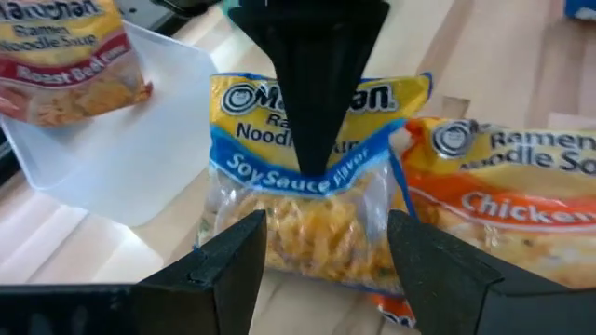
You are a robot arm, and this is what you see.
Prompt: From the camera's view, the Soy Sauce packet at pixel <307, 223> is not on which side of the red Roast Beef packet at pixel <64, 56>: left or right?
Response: Left

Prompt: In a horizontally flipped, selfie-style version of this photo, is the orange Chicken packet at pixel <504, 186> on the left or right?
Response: Left

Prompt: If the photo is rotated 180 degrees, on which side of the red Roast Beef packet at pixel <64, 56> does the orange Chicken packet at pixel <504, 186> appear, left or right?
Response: Left

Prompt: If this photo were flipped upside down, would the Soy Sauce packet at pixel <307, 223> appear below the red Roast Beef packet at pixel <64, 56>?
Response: No

